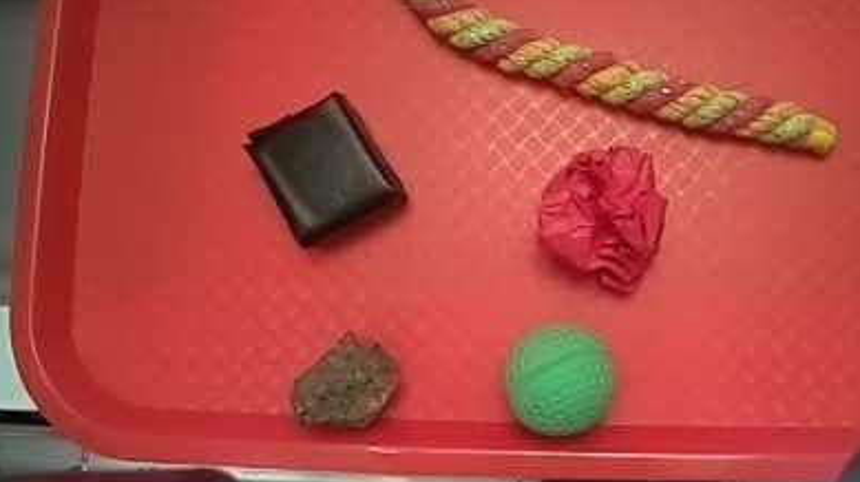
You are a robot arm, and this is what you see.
Grasp planning: width of the ball seen at (560, 381)?
Answer: approximately 1.6 in
With the gripper opened to 0.88 in, will the grey-brown rock seen at (343, 381) fit between the fingers?
Answer: nope
what is distance of the ball seen at (560, 381) to the camera
Answer: approximately 10.5 in
Does the wrinkly red wad seen at (606, 217) measure wider than 0.8 in across?
Answer: yep
How far does the black block seen at (326, 166) sit from the ball seen at (560, 381)?
Answer: approximately 4.7 in
Looking at this photo, what's the depth of the wrinkly red wad seen at (606, 217)?
Answer: approximately 10.5 in
